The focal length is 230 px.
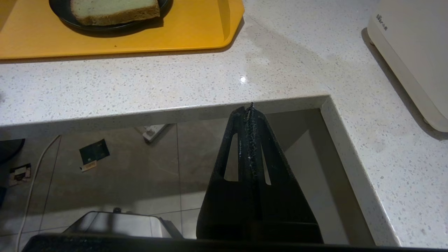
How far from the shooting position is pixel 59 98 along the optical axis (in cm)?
30.6

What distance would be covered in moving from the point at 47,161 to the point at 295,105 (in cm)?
131.9

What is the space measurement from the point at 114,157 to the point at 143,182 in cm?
22.1

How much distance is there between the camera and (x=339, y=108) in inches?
12.83

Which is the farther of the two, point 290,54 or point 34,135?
point 290,54

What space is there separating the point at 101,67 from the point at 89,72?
0.74 inches

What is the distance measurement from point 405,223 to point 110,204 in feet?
3.71

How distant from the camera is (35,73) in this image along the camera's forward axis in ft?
1.06

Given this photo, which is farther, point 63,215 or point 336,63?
point 63,215

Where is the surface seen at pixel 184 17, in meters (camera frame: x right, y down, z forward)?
(-0.071, -0.199, 0.406)

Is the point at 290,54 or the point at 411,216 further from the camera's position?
the point at 290,54

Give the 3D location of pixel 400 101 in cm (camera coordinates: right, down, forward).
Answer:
(27.0, -3.9, 33.9)

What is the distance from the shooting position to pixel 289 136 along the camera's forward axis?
1.868ft

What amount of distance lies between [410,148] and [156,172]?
105.9cm

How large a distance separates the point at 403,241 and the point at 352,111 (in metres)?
0.17

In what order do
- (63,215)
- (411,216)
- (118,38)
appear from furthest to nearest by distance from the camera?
(63,215) → (118,38) → (411,216)

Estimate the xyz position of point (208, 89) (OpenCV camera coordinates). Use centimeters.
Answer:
(-2.3, -5.3, 32.7)

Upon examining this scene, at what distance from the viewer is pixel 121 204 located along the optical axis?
1065mm

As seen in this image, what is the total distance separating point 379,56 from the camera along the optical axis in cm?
38.4

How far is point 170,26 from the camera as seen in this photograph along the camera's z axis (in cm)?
39.1

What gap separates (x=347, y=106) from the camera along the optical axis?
1.075 feet

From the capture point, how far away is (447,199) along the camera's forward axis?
267 mm

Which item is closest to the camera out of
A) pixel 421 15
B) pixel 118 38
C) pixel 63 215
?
pixel 421 15
